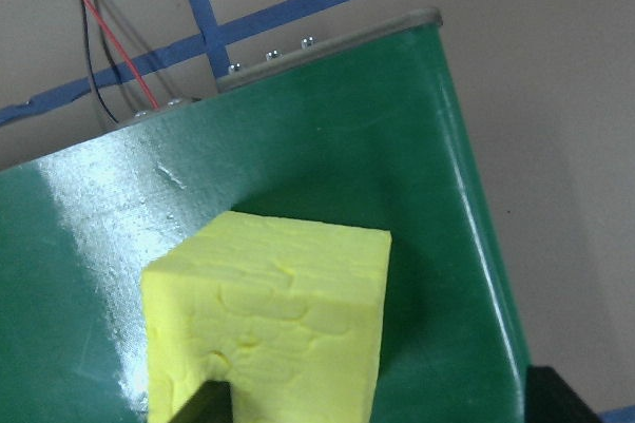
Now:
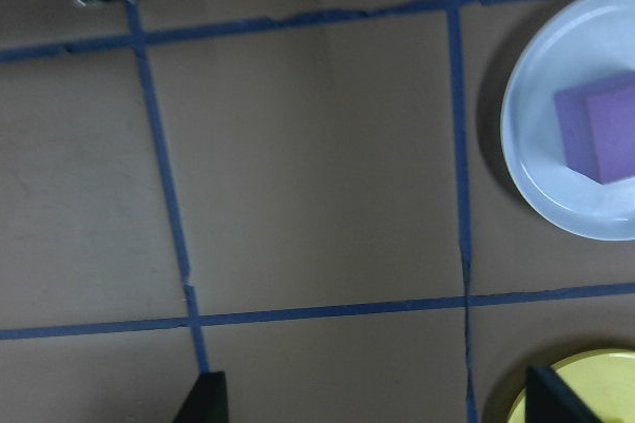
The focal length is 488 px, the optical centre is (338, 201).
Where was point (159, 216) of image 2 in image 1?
out of view
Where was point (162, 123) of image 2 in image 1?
out of view
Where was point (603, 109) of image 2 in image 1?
out of view
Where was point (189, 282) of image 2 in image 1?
out of view
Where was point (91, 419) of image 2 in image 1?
out of view
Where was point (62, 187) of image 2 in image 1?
out of view
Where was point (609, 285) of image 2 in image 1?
out of view
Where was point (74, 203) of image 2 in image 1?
out of view
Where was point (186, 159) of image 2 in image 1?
out of view
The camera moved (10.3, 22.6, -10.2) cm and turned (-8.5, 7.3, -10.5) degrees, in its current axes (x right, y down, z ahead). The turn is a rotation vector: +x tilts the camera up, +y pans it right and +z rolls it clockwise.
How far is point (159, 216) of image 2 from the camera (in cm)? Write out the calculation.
Match in image 1: out of view, so can't triangulate
Depth ≈ 41.5 cm
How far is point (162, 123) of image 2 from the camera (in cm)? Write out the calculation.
Match in image 1: out of view, so can't triangulate
Depth ≈ 39.4 cm
